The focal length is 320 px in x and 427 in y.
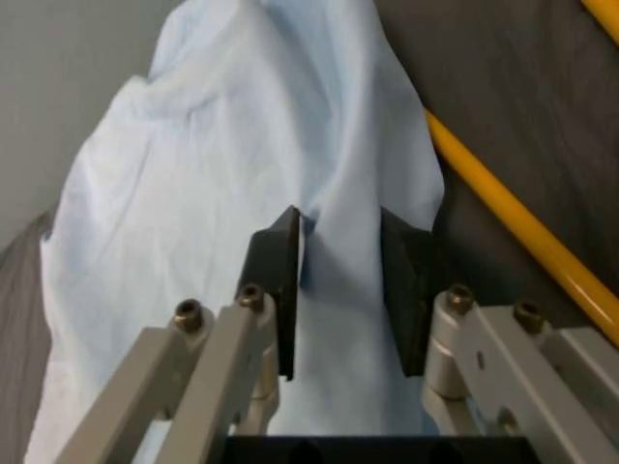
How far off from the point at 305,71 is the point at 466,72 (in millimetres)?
92

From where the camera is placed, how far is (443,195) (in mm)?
159

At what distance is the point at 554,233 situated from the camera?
5.44 inches

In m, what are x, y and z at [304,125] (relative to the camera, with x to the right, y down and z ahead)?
(-0.002, -0.047, 0.181)

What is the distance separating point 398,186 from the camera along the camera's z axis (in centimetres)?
15.9

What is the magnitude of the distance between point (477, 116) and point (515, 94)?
0.019m

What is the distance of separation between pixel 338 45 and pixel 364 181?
6.3cm

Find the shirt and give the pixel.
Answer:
[242, 145]

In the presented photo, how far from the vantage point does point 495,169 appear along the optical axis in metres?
0.156

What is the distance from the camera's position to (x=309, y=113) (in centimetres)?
18.4

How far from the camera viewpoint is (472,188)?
15.6cm

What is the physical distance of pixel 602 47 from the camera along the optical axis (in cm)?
14.2

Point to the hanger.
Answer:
(513, 227)

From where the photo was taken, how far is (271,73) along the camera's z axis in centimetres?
19.4

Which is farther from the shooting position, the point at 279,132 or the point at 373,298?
the point at 279,132

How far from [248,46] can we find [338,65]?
66 mm

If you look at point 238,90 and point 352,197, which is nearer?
point 352,197

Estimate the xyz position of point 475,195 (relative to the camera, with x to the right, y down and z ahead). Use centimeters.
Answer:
(8.5, -1.5, 15.7)
